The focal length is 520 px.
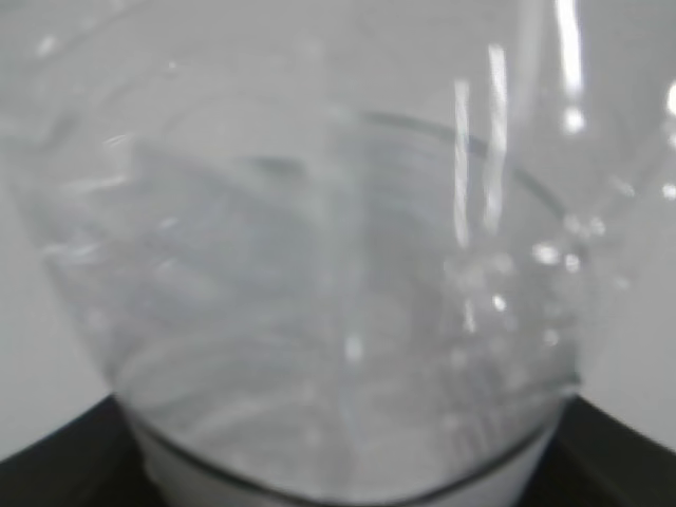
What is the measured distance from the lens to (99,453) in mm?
70

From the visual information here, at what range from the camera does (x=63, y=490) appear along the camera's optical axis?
6.1 cm

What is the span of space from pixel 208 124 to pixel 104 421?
25.6cm

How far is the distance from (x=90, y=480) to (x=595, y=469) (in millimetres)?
62

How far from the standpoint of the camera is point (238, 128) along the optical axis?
1.023ft

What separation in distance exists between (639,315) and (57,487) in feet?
0.73

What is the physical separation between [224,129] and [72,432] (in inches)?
10.04

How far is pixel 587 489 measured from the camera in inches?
2.43

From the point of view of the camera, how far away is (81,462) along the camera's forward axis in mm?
68

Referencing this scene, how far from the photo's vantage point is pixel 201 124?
1.024 ft

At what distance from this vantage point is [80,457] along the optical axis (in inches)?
2.71

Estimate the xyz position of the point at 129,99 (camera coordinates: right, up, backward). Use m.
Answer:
(-0.126, 0.081, -0.313)

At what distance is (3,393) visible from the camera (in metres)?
0.23

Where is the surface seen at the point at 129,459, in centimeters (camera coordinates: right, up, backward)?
(-2.8, -3.0, -6.9)

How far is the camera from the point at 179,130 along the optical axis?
1.016ft

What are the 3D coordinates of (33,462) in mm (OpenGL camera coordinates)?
(-40, -30, -68)
